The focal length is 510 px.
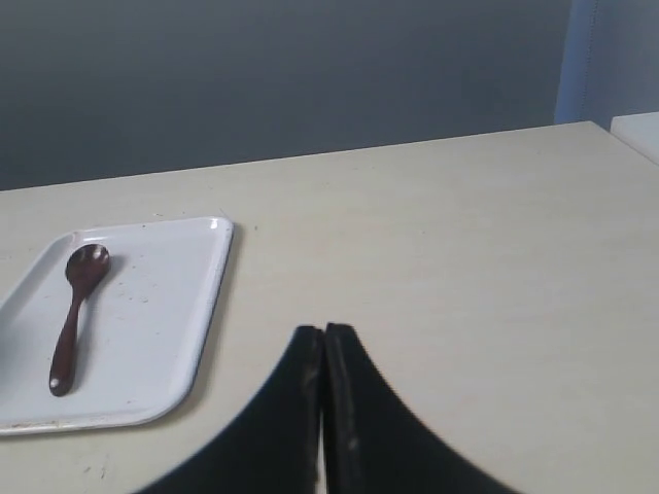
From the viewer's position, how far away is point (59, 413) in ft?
1.149

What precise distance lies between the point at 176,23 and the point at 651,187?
0.657m

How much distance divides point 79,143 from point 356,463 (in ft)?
2.918

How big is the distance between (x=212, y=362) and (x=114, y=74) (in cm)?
58.5

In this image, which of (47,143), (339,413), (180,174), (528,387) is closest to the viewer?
(339,413)

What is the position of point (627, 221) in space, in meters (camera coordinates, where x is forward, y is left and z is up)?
(0.466, -0.272, 0.003)

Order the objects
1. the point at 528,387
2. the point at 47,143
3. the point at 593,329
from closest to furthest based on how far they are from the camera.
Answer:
the point at 528,387 < the point at 593,329 < the point at 47,143

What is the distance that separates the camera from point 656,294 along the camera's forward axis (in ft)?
1.256

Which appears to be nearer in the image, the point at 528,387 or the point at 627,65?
the point at 528,387

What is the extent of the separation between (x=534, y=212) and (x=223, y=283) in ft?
1.000

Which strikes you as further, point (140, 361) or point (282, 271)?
point (282, 271)

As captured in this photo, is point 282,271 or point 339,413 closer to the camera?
point 339,413

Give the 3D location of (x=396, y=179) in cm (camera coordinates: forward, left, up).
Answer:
(59.1, -8.0, 5.3)

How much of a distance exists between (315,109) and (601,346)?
1.986ft

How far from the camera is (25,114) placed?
807 millimetres

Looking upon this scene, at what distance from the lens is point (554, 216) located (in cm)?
48.8

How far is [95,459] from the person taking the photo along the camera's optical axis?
319mm

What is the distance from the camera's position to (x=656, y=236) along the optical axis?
443 mm

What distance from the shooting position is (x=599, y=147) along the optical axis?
23.50 inches

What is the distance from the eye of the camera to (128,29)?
0.760 m

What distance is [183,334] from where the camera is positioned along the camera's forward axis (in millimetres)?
403

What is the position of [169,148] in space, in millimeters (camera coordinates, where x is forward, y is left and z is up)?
(856, 267, 129)

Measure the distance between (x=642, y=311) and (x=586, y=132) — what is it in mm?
333
